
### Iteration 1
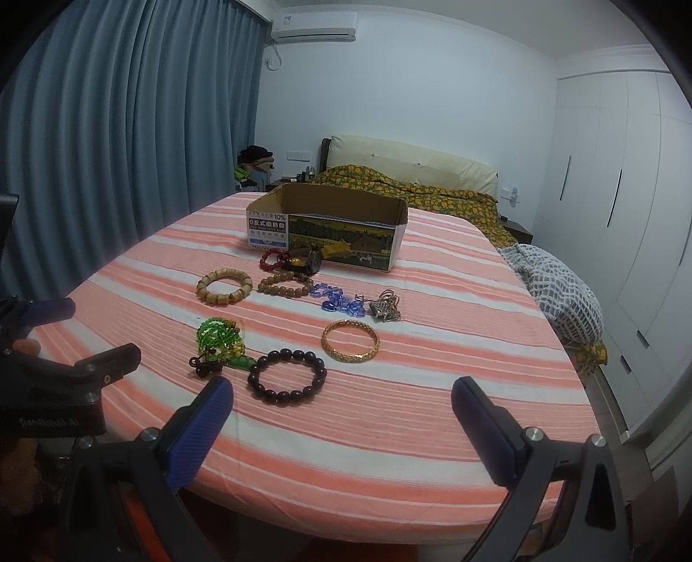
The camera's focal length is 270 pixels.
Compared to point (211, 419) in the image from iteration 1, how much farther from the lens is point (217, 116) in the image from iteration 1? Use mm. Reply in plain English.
1459 mm.


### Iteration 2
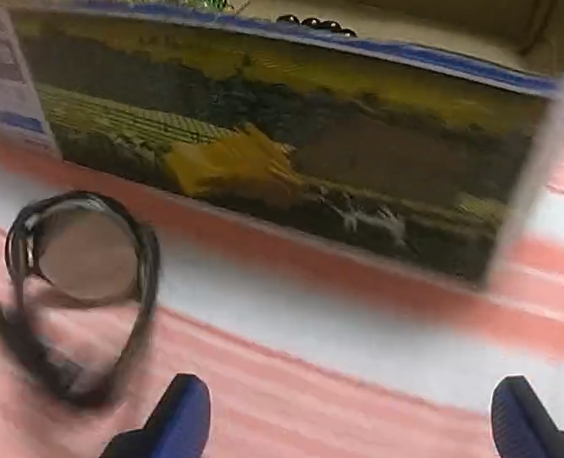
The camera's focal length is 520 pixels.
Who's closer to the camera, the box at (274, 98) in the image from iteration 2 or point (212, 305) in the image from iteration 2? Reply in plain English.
Should be the box at (274, 98) in the image from iteration 2.

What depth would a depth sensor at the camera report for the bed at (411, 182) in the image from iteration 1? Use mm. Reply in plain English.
I'd estimate 2216 mm.

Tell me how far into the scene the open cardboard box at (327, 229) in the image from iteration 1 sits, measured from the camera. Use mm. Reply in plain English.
441 mm.

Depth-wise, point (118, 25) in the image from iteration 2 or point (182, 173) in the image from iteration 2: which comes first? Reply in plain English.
Point (118, 25) in the image from iteration 2 is closer to the camera.

